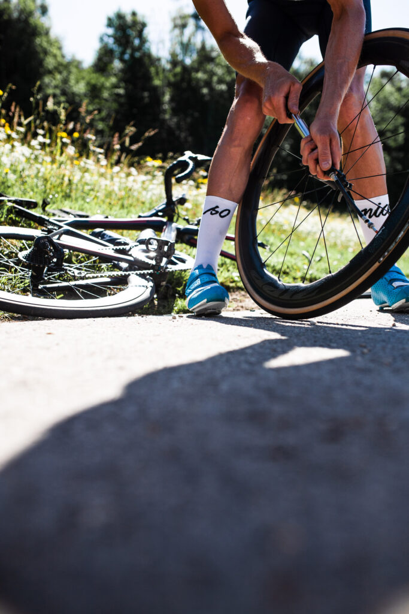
To fit around the blue cycling shoe located at (x=205, y=292), the fingers should spread 0.3 ft.
In this image, the depth of the white cycling sock located at (x=213, y=229) is roughly 5.3 ft.
In the real scene, the white cycling sock located at (x=213, y=229) and the blue cycling shoe located at (x=205, y=292) are separated by 0.6 ft, point to point.
